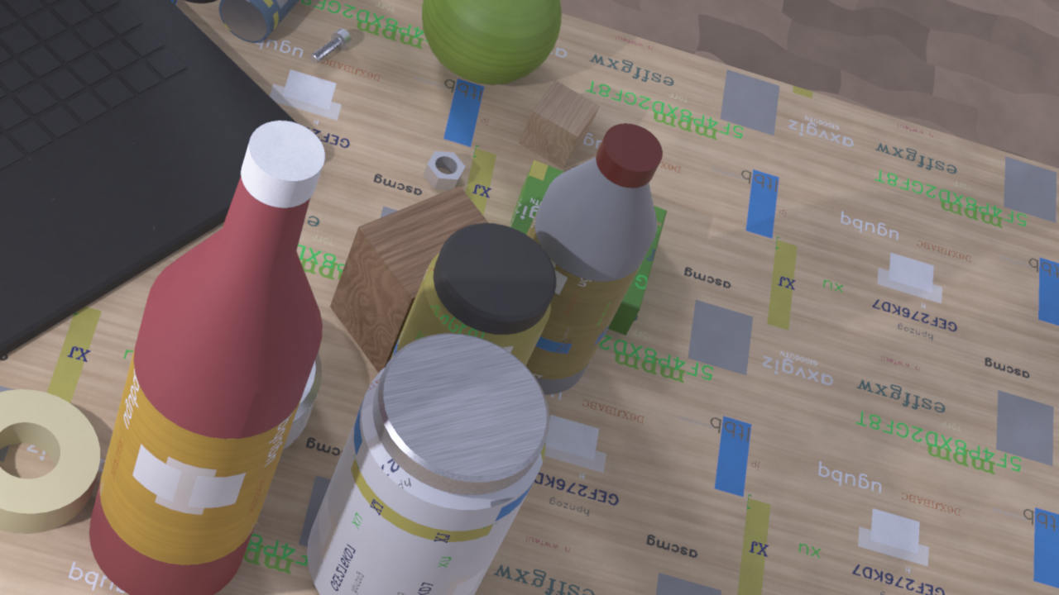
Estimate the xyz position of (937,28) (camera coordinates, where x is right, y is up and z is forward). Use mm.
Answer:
(426, 281, 2498)

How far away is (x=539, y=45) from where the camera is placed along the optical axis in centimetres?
135.7

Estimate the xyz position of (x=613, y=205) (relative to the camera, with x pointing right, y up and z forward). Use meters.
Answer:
(0.041, 0.045, 1.168)

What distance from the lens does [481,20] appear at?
1339 mm

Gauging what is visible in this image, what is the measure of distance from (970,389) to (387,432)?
438 millimetres

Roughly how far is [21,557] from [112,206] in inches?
8.29

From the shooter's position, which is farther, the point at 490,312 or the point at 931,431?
the point at 931,431

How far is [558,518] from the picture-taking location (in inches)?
48.52

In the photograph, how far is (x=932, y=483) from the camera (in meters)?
1.313

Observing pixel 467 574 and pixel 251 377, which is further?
pixel 467 574

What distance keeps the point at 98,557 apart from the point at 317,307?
7.99 inches

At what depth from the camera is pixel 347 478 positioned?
1.099 metres

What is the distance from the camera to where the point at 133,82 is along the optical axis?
1.308 m

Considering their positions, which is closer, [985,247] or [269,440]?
[269,440]

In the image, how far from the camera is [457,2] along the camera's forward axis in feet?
4.406

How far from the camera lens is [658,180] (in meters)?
1.389

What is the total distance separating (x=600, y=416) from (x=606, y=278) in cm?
11.1
